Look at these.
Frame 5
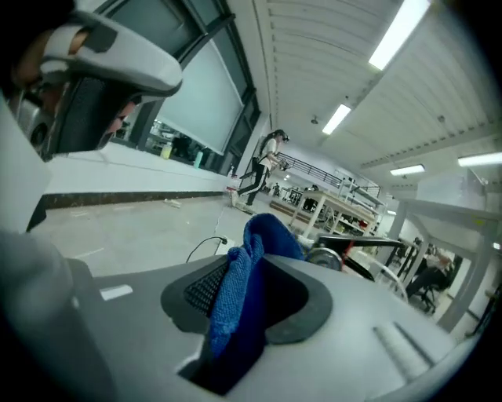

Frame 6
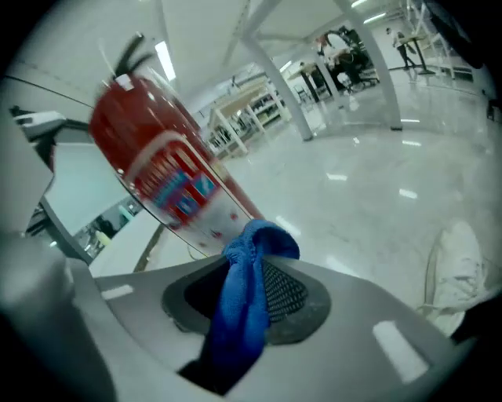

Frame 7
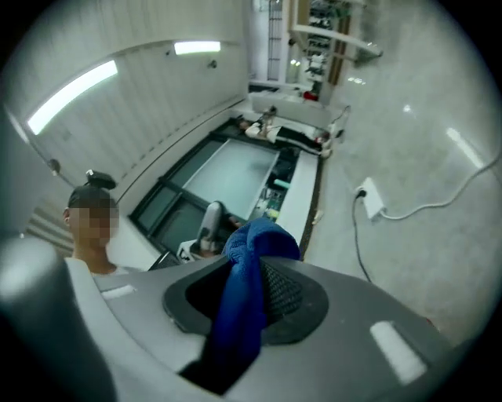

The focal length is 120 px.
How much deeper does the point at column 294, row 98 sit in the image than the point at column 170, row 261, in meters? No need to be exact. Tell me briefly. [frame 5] Around 1.7 meters deeper.
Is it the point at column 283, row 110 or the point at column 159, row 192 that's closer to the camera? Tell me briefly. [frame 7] That would be the point at column 159, row 192.
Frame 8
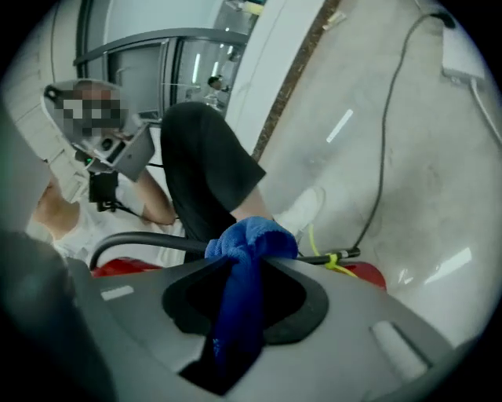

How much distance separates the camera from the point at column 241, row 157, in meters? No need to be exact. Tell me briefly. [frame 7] Maybe 2.2 meters.
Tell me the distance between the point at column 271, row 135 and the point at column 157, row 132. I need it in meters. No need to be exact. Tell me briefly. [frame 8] That's roughly 1.2 meters.
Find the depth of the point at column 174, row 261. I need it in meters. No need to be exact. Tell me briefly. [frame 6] Roughly 0.6 meters from the viewpoint.
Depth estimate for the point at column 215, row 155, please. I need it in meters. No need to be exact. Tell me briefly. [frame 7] The point at column 215, row 155 sits about 2.2 meters away.
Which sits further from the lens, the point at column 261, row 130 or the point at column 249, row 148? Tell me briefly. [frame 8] It would be the point at column 249, row 148.
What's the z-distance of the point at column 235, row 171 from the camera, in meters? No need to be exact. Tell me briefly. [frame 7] It's 2.0 meters away.
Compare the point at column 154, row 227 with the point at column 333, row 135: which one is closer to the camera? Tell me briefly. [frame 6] Pretty sure it's the point at column 333, row 135.
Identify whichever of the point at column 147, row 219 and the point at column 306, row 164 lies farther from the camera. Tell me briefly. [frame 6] The point at column 147, row 219 sits farther back.
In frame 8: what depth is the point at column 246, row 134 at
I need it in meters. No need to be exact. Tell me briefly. I'd estimate 1.2 meters.
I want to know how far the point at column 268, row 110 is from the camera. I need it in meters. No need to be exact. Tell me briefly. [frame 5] The camera is 2.7 meters from the point at column 268, row 110.
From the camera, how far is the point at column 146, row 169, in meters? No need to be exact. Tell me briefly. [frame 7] It's 1.6 meters away.
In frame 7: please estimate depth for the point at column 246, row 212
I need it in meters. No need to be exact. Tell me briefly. Depth: 1.6 meters.
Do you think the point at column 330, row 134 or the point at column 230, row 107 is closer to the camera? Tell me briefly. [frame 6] The point at column 330, row 134 is in front.
